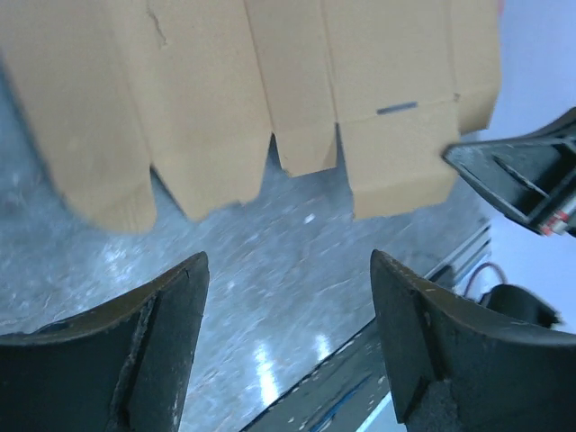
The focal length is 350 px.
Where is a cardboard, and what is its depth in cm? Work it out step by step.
Location: (176, 87)
Opposite edges: (25, 115), (490, 115)
Size in pixels = 490 − 25 = 465 px
True size ≈ 31.3 cm
Distance from the camera = focal length × true size ÷ size in pixels = 350 × 31.3 ÷ 465 = 23.6 cm
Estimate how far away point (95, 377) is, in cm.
6.4
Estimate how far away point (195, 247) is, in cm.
24.6
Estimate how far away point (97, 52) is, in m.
0.19
